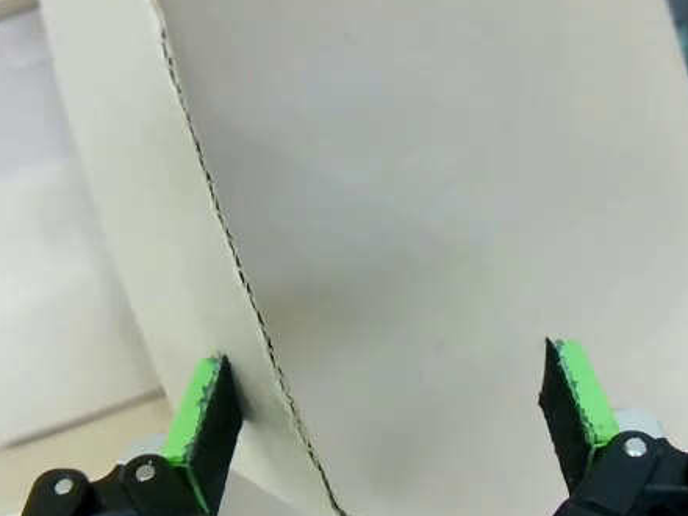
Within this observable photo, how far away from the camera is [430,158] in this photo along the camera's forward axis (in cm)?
36.2

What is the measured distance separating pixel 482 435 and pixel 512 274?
11.7 cm

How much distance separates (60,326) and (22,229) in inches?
2.36

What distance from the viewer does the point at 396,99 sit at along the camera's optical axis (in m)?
0.353

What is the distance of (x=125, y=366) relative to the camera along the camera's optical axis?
313mm

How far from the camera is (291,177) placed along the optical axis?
0.340 m

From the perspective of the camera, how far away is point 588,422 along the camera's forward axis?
0.107m

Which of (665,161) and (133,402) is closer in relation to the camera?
(133,402)

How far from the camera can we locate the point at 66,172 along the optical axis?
0.976 feet

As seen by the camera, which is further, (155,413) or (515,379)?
(515,379)

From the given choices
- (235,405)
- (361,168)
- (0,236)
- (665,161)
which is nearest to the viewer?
(235,405)

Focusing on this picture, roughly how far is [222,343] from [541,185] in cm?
30.6

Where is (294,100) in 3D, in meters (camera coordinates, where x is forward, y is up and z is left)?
(0.337, 0.095, 0.031)

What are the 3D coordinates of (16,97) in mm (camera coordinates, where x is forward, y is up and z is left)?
(286, 91, 192)

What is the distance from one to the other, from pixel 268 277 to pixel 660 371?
337 millimetres

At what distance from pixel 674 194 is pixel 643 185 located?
39mm

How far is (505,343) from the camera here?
0.384m

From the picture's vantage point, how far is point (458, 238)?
37.0cm

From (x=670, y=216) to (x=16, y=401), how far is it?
0.497m

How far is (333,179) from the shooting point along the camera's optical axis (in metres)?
0.346

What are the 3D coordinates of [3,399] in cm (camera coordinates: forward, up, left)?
(29.6, -8.7, 20.6)

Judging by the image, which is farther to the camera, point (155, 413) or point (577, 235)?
point (577, 235)

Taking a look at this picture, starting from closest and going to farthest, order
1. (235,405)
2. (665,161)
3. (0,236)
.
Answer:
(235,405) → (0,236) → (665,161)
